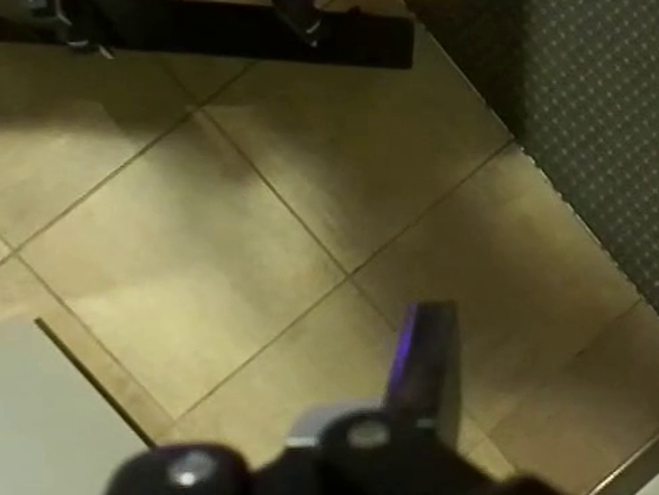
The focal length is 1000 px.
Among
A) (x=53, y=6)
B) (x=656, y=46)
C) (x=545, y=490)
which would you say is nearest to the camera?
(x=545, y=490)

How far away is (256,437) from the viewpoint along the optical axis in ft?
5.472

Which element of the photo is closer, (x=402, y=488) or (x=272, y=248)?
(x=402, y=488)

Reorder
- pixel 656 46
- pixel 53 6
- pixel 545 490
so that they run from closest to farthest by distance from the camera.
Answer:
pixel 545 490 < pixel 53 6 < pixel 656 46

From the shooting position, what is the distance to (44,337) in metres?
1.573

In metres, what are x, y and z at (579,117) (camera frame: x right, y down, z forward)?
(0.419, -0.221, 1.640)

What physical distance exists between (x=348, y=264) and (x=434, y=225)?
15.3 centimetres

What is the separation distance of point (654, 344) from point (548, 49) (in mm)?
540

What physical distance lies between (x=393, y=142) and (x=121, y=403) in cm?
58.9

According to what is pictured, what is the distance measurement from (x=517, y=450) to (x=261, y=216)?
57.5 centimetres

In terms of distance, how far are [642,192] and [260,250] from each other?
64.4cm

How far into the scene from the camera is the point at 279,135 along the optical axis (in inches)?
64.45

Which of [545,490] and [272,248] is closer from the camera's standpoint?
[545,490]

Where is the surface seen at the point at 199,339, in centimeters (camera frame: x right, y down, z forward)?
(-19.7, 14.4, 165.8)

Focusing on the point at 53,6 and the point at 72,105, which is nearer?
the point at 53,6

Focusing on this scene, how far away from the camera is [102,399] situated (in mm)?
1562

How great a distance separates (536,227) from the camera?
64.73 inches

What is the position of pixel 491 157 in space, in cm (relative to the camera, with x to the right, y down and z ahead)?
(26.6, -15.1, 163.7)

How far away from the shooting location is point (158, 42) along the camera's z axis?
156.6cm

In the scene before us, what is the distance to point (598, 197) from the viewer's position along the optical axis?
64.92 inches

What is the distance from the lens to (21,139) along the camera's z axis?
163.9 centimetres

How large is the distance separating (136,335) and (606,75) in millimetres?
869

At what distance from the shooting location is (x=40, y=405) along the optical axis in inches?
54.12
